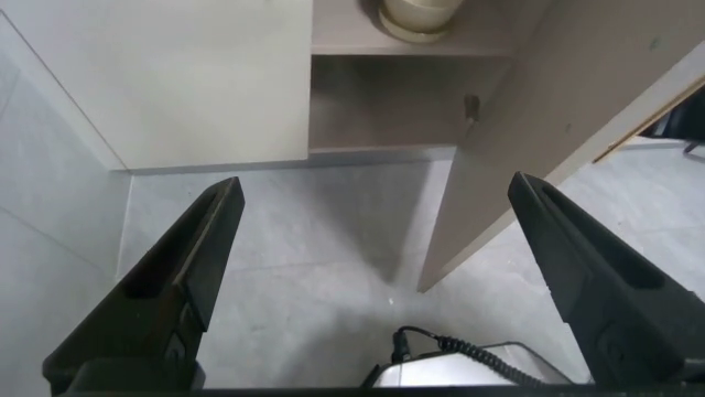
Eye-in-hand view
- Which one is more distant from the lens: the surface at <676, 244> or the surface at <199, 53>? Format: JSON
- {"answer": "surface at <676, 244>"}
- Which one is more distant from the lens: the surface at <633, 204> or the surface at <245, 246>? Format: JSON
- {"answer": "surface at <633, 204>"}
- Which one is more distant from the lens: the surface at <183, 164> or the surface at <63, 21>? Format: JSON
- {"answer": "surface at <183, 164>"}
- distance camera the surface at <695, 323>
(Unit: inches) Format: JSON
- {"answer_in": 2.8}
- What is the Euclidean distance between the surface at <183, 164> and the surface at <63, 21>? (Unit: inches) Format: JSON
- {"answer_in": 13.7}
